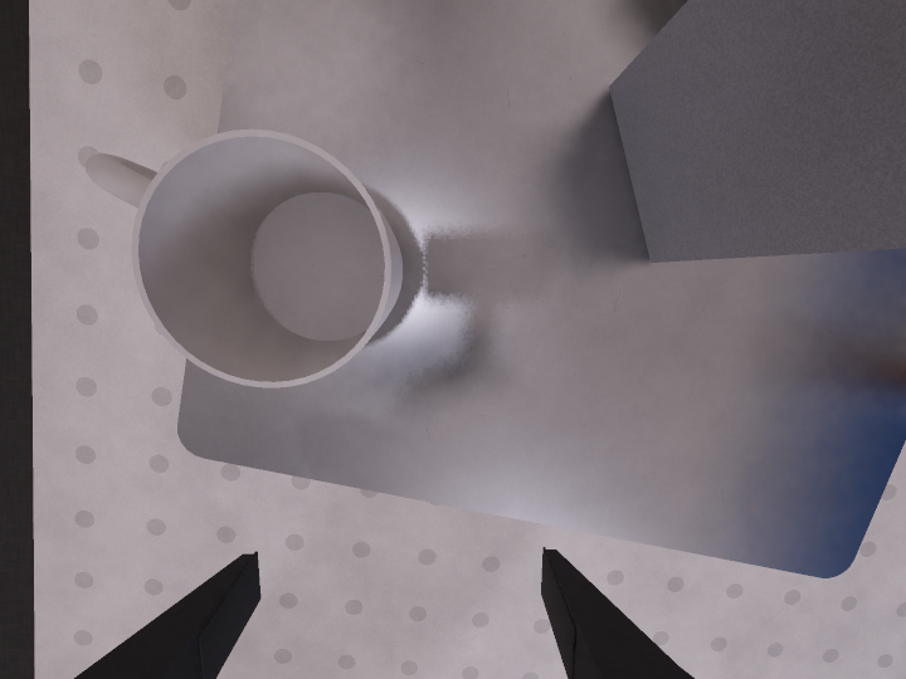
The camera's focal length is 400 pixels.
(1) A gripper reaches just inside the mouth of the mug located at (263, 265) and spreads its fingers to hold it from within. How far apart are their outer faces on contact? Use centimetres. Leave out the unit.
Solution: 7
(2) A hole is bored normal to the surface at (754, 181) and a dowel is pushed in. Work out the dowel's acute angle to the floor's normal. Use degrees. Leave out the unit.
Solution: 90
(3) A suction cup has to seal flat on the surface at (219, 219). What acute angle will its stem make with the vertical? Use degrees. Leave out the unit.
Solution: 88
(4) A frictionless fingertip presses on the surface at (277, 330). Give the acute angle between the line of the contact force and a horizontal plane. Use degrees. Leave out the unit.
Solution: 4
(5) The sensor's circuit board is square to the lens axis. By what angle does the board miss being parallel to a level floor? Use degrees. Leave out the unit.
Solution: 10
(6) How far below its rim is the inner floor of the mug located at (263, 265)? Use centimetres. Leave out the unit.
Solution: 7
